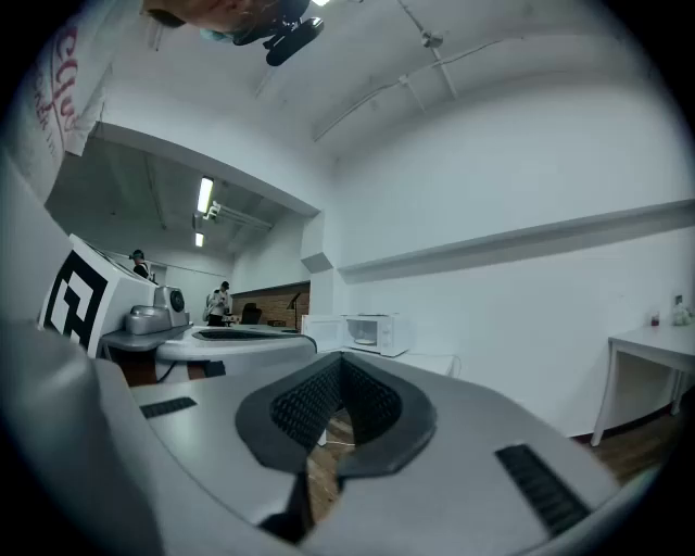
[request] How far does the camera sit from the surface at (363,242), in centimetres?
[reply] About 153 centimetres.
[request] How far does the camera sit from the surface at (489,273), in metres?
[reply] 0.93 metres from the camera.
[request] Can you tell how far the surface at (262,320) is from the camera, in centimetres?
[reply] Somewhere near 324 centimetres.
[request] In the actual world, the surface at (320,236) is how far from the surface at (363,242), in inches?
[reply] Best guess: 19 inches.
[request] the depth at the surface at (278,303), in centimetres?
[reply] 287 centimetres.
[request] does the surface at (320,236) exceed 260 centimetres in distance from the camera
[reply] Nope.
